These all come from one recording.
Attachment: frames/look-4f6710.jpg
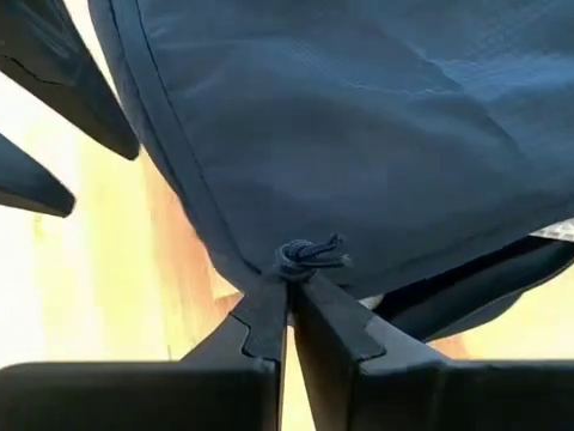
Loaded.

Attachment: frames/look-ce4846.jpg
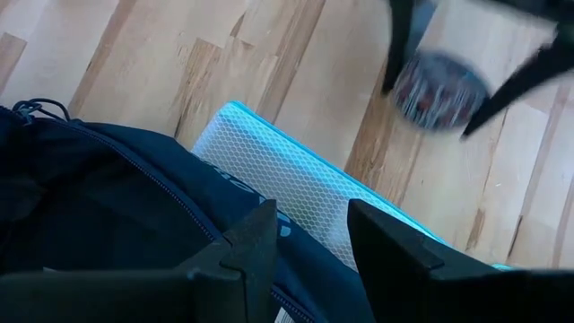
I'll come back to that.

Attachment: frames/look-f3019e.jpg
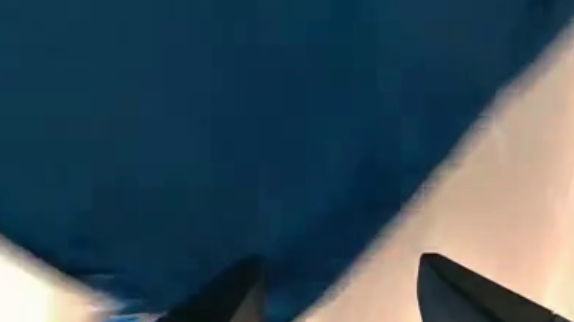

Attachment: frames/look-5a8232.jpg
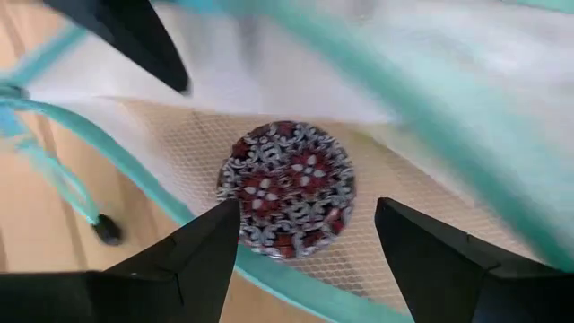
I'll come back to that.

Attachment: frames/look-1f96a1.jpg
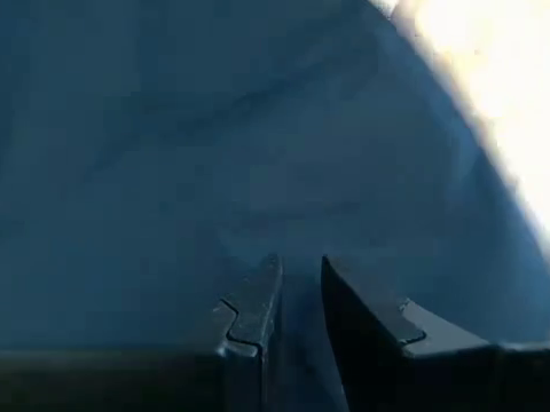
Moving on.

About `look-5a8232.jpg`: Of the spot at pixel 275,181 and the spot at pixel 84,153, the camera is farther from the spot at pixel 84,153.
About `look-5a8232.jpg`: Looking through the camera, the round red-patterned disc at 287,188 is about 12.5 cm away.
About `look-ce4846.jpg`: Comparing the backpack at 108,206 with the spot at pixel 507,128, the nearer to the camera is the backpack at 108,206.
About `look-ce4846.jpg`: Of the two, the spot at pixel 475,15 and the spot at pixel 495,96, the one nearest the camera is the spot at pixel 495,96.
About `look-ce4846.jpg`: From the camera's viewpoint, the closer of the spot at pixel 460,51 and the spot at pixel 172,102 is the spot at pixel 172,102.
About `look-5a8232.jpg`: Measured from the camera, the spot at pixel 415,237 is 8.1 cm away.
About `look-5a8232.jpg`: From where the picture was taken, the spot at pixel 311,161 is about 12.7 cm away.
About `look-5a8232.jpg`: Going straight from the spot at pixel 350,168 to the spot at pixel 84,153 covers 16.4 cm.
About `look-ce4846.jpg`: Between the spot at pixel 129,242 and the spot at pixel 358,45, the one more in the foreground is the spot at pixel 129,242.
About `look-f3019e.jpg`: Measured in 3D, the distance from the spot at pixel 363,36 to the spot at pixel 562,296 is 13.1 cm.
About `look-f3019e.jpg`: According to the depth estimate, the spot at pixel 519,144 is 18.7 cm from the camera.
